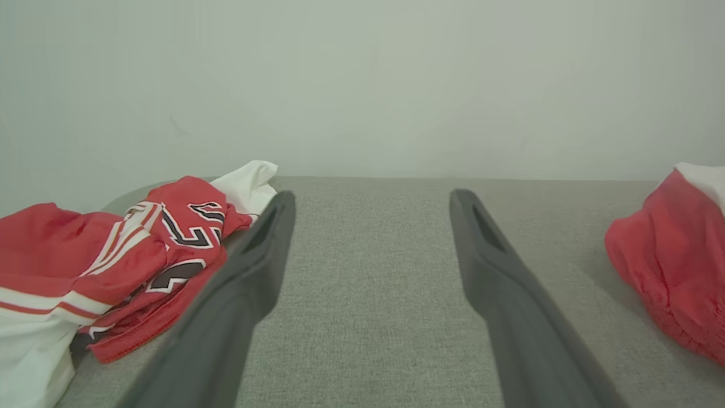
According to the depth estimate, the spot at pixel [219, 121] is 60.1 cm from the camera.
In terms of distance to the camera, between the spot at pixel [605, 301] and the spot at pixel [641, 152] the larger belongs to the spot at pixel [641, 152].
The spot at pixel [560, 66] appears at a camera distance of 57.2 cm.
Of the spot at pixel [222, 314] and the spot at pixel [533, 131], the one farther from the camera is the spot at pixel [533, 131].
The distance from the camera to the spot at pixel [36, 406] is 21.4 cm.
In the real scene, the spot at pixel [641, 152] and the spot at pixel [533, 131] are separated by 20.6 cm, point to point.
